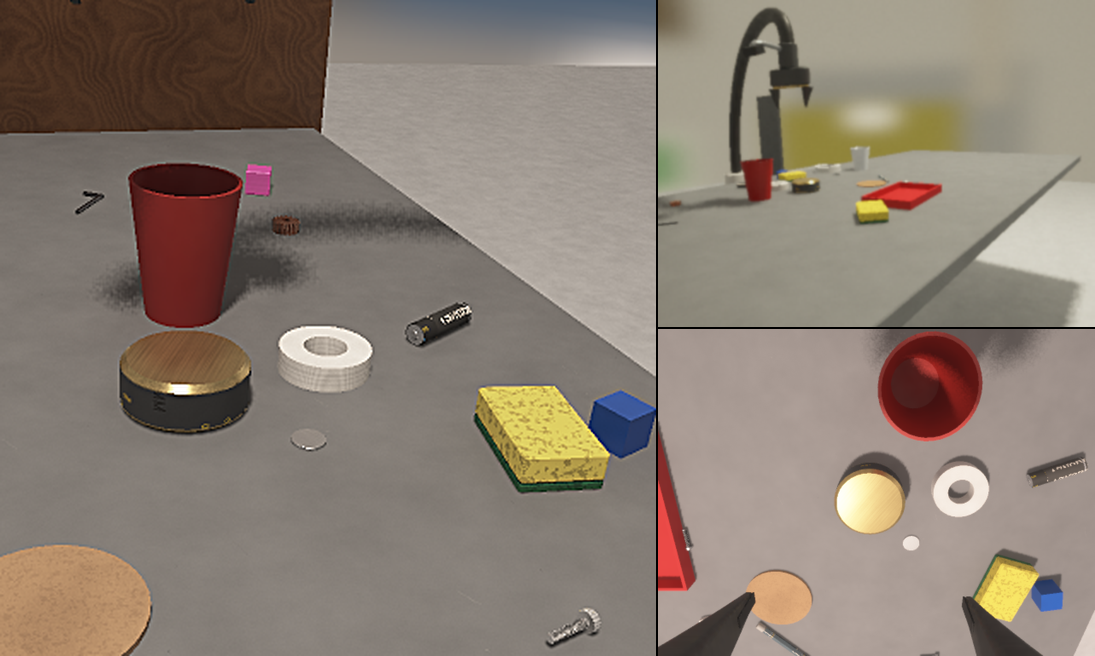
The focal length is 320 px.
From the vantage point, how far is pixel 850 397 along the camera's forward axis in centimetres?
36.4

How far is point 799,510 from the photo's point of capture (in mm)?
415

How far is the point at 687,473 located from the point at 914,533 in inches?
11.79

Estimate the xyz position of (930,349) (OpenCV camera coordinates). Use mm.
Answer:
(50, -132, 292)

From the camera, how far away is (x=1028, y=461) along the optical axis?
0.392 meters

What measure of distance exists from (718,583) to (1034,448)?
464 millimetres

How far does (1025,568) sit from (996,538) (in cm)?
5.3

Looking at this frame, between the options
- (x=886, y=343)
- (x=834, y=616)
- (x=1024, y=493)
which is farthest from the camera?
(x=834, y=616)

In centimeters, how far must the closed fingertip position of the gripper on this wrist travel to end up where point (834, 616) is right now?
35.2

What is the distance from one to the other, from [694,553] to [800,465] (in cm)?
20.1

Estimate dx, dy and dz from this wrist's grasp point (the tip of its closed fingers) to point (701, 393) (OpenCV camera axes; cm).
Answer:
(-19.1, -16.6, 20.3)

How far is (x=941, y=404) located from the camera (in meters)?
0.328

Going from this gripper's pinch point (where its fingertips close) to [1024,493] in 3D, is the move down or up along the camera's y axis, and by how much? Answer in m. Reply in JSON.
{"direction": "up", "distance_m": 0.053}

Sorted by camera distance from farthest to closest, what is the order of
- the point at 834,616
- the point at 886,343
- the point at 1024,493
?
the point at 834,616, the point at 1024,493, the point at 886,343

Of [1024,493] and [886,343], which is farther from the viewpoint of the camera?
[1024,493]

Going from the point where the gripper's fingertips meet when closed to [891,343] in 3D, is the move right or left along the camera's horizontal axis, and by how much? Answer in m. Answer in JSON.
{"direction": "right", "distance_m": 0.025}

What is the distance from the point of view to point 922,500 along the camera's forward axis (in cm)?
41.1

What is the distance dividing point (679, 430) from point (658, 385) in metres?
0.053

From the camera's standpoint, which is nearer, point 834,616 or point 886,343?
point 886,343

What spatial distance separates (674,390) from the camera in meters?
0.361

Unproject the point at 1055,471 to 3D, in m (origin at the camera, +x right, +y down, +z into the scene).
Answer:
(0.214, -0.025, 0.380)

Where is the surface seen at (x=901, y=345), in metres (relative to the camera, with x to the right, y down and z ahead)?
(0.019, -0.114, 0.246)

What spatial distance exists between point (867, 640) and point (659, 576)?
1.038 ft

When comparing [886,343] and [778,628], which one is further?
[778,628]

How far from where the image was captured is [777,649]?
50.4cm

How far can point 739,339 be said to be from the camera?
1.122 ft

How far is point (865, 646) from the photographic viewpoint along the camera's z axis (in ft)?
1.648
